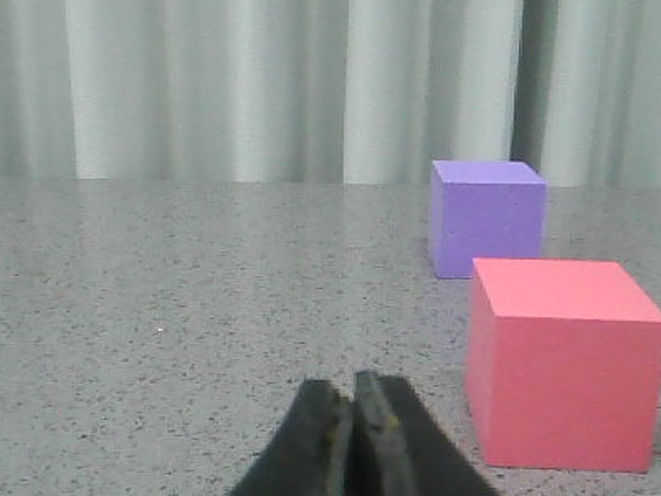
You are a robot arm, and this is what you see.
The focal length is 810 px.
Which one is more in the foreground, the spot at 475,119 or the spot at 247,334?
spot at 247,334
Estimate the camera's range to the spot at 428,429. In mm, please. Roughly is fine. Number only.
101
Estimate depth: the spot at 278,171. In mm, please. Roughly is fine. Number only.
723
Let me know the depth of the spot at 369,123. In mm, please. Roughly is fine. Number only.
694
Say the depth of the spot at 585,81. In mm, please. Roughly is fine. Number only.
694
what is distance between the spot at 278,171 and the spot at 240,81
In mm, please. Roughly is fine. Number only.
86
